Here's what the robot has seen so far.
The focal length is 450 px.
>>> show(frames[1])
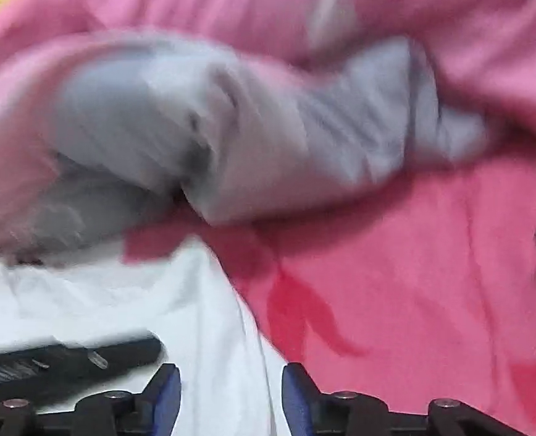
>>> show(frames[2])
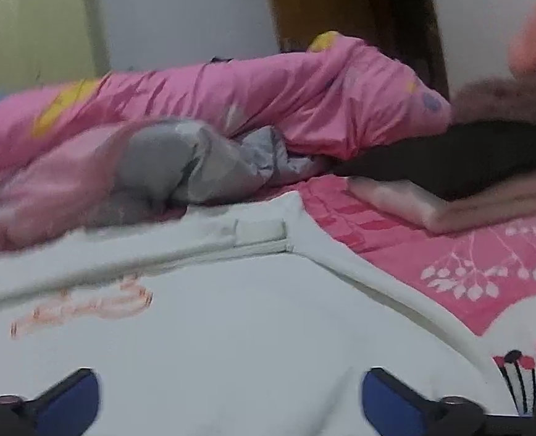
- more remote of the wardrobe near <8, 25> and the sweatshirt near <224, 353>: wardrobe
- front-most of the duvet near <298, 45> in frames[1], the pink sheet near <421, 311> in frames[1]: pink sheet
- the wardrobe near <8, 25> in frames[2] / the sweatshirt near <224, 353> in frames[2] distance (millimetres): 2486
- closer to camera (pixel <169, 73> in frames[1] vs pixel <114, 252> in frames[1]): pixel <169, 73> in frames[1]
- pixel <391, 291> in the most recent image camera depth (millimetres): 298
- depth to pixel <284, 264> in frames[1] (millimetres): 306
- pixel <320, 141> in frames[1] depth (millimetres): 287
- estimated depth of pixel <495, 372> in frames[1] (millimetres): 208
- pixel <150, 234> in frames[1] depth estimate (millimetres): 356
